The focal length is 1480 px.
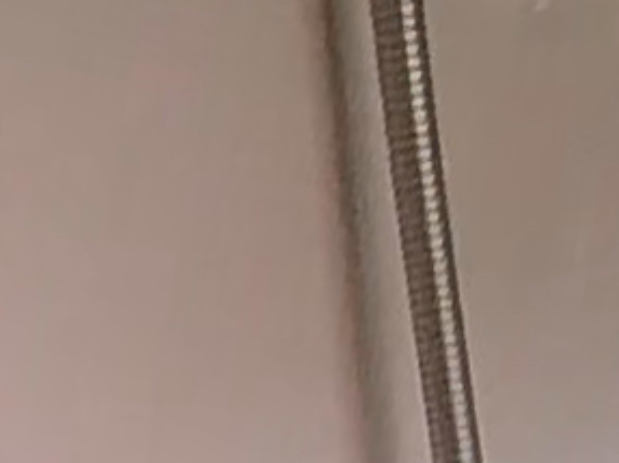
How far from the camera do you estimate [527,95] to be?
3.685ft

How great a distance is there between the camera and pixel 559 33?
109.8cm

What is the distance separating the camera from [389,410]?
0.435 m

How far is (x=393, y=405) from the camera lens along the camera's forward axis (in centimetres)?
43.5

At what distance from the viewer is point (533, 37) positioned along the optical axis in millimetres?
1108

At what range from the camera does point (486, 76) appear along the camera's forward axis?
1124mm

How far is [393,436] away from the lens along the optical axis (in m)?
0.437

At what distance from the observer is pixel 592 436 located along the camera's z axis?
1.148 m

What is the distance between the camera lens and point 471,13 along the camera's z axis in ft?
3.660
